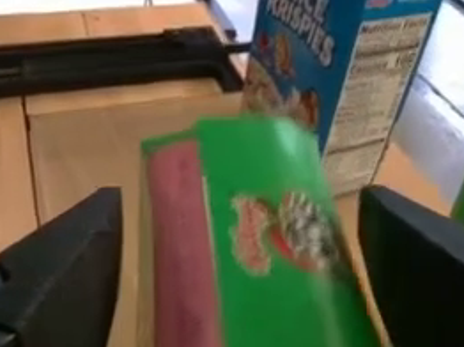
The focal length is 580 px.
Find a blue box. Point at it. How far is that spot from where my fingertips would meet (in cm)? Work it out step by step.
Where the fingertips would meet: at (249, 209), depth ≈ 10.9 cm
Blue box: at (346, 30), depth ≈ 22.9 cm
Ahead = object depth − fingertip depth = 22.9 − 10.9 = 12.0 cm
Right of the fingertips ≈ 5.0 cm
Down from the fingertips ≈ -5.1 cm
Distance = √(ahead² + right² + down²) = √(12.0² + 5.0² + (-5.1)²) = 14.0 cm
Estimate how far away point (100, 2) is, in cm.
267.6
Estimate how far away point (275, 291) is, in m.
0.084
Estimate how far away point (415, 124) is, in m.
2.122
